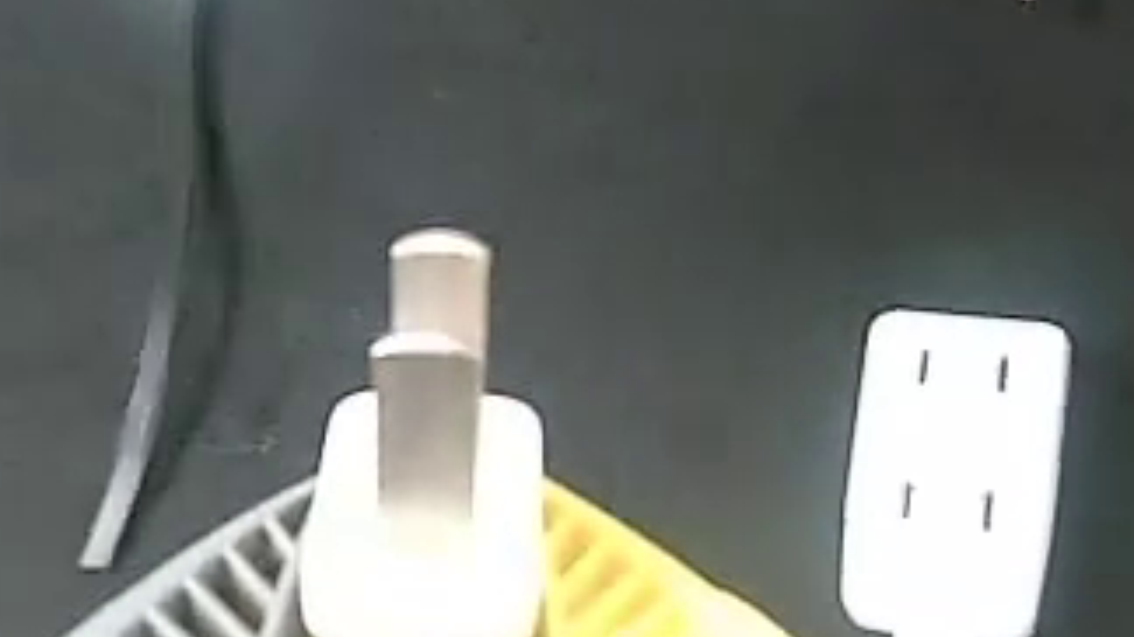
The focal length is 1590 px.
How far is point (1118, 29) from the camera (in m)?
0.282
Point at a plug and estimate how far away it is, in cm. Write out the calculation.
Pixel: (421, 540)
Edges: (302, 586), (540, 586)
Size in pixels = 540 - 302 = 238 px
True size ~ 1.7 cm
Distance = focal length * true size / size in pixels = 1590 * 1.7 / 238 = 11.4 cm
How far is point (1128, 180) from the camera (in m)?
0.273
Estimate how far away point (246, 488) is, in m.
0.297
